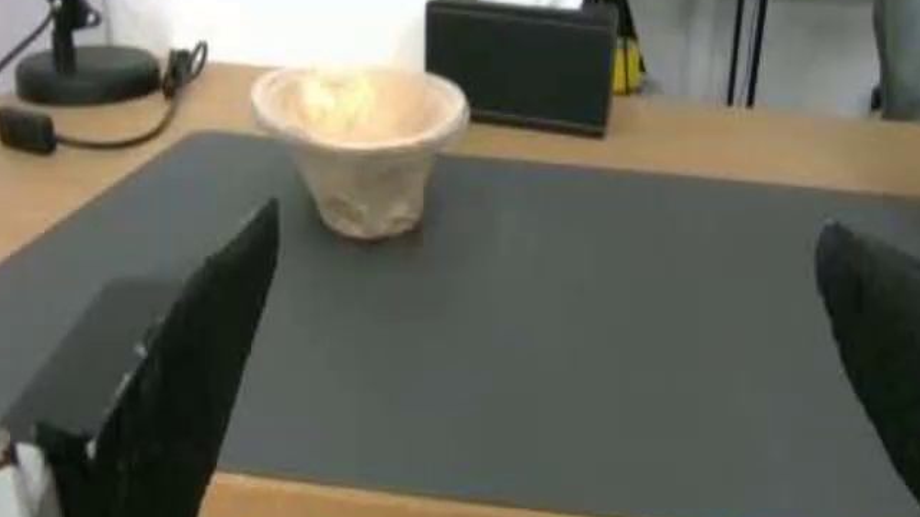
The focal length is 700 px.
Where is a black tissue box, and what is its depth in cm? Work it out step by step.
Position in the image: (533, 66)
Opposite edges: (426, 53), (613, 71)
Apparent size = sqrt((613 - 426)^2 + (71 - 53)^2) = 188 px
Physical size: about 19.6 cm
Depth = focal length * physical size / apparent size = 700 * 19.6 / 188 = 73.0 cm
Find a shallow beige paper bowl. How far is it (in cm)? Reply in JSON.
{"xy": [360, 160], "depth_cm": 43.0}
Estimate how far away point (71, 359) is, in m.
0.089
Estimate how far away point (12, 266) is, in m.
0.434
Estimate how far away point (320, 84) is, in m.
0.578
